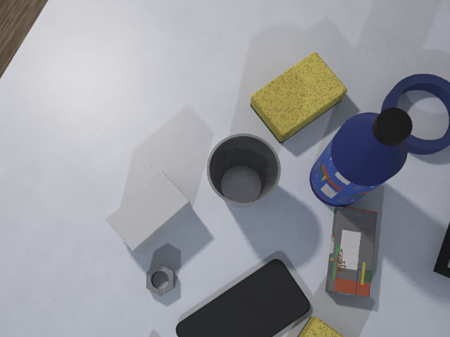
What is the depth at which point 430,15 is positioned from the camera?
68.9 centimetres

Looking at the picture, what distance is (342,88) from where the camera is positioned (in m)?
0.627

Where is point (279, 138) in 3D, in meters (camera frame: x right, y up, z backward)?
(0.069, 0.038, -0.633)

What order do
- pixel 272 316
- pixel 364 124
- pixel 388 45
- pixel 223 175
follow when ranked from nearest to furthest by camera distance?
pixel 364 124 → pixel 272 316 → pixel 223 175 → pixel 388 45

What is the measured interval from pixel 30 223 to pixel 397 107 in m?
0.491

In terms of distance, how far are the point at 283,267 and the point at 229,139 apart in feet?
0.563

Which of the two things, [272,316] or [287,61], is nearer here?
[272,316]

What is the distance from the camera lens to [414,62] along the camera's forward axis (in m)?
0.673

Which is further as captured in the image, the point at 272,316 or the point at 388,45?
the point at 388,45

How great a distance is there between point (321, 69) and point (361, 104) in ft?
0.245

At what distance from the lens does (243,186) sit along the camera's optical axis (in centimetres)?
63.0

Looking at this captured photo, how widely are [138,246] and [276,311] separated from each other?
0.179 m

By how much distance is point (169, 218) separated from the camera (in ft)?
1.863

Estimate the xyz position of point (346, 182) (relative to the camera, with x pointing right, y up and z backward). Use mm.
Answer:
(123, -15, -508)

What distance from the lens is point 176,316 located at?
1.960 feet

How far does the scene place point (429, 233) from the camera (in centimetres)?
62.0

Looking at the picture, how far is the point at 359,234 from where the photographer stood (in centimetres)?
59.7
